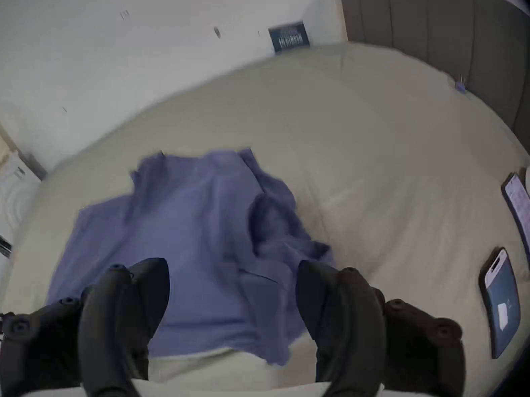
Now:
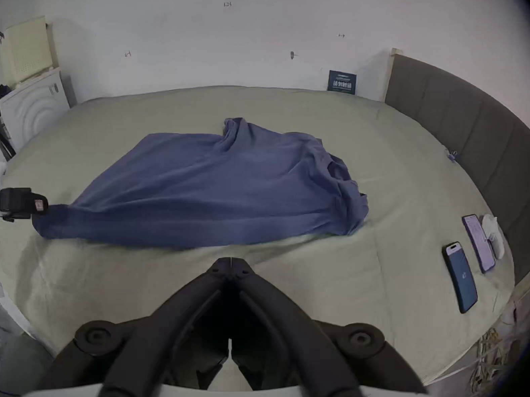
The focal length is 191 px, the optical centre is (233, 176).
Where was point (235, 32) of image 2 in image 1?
[145, 40]
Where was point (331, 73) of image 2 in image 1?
[271, 32]
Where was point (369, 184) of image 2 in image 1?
[339, 217]
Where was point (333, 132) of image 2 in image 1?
[276, 121]
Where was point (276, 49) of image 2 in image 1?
[196, 35]
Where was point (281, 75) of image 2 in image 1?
[215, 60]
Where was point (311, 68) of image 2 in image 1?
[246, 37]
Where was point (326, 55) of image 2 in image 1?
[258, 14]
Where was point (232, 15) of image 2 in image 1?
[134, 24]
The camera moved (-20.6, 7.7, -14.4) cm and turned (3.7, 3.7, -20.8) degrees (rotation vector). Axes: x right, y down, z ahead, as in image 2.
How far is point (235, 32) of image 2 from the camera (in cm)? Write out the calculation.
In image 1: (145, 40)
Lens distortion: too large to triangulate
Depth by eye ≈ 80.9 cm
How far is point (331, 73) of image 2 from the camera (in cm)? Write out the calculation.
In image 1: (271, 32)
Lens distortion: too large to triangulate
Depth by eye ≈ 87.1 cm
